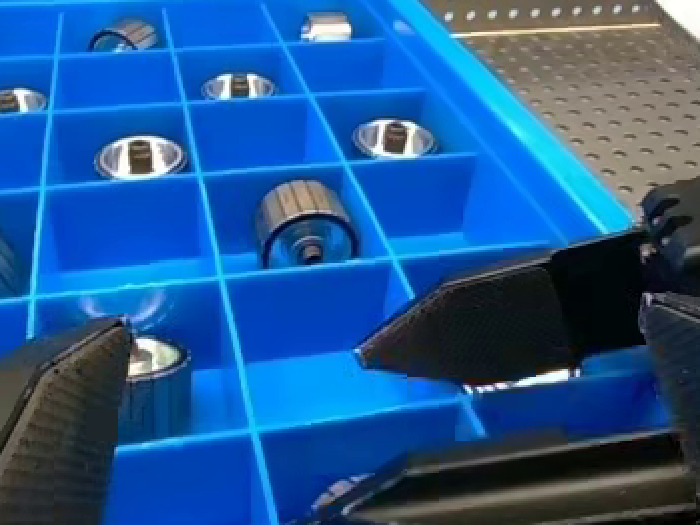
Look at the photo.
(1) Do you think the spot at pixel (546,153) or the spot at pixel (374,37) is closer to the camera?
[a] the spot at pixel (374,37)
[b] the spot at pixel (546,153)
Solution: b
(2) the depth at the spot at pixel (420,153)?
[a] 22.2 centimetres
[b] 11.0 centimetres
[c] 15.7 centimetres
[d] 31.5 centimetres
Solution: d
(3) What's the depth to the spot at pixel (464,113)?
[a] 63.3 centimetres
[b] 285.4 centimetres
[c] 29.8 centimetres
[d] 134.4 centimetres
Solution: c
(4) 5 centimetres — is the spot at pixel (77,483) closer than that to the camera?
[a] No
[b] Yes
Solution: a
(5) distance from camera to the spot at pixel (562,477)?
[a] 12.0 centimetres
[b] 5.2 centimetres
[c] 7.9 centimetres
Solution: a
(6) How far off is the spot at pixel (546,153) from the spot at pixel (420,153)?
[a] 6.9 centimetres
[b] 3.6 centimetres
Solution: a
